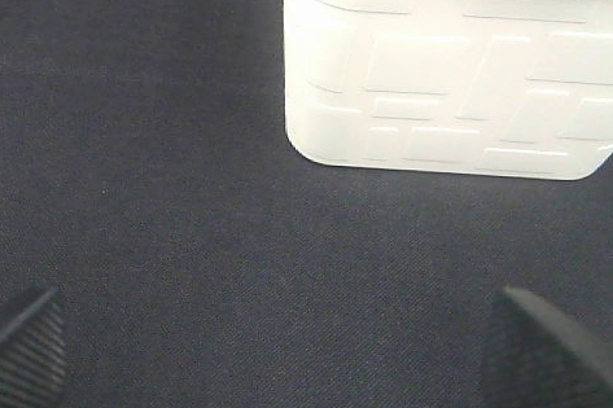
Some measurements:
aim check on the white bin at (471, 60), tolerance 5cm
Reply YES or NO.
NO
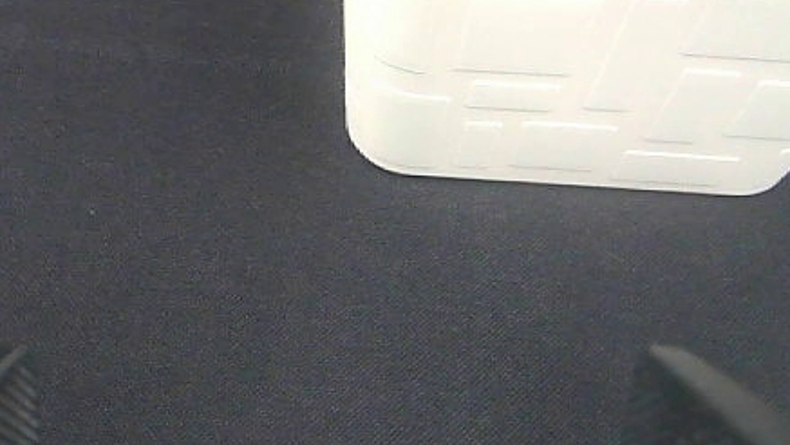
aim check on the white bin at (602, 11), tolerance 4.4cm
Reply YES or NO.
NO
